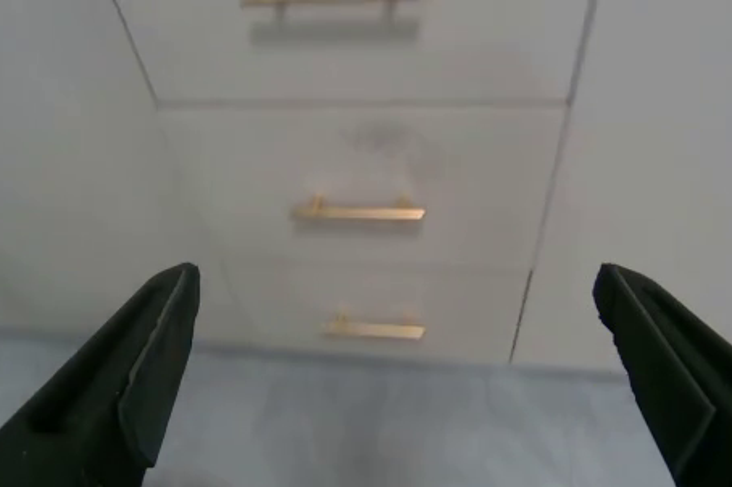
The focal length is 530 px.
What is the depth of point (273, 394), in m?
0.88
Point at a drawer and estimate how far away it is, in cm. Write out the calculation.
Pixel: (440, 49)
Edges: (137, 50), (576, 50)
Span in pixels = 576 - 137 = 439 px
Physical span ≈ 37.0 cm
Distance from the camera = focal length * physical span / span in pixels = 530 * 37.0 / 439 = 44.7 cm
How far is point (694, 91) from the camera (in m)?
0.43
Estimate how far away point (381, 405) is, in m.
0.85
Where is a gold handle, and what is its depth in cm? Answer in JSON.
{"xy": [316, 210], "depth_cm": 56.6}
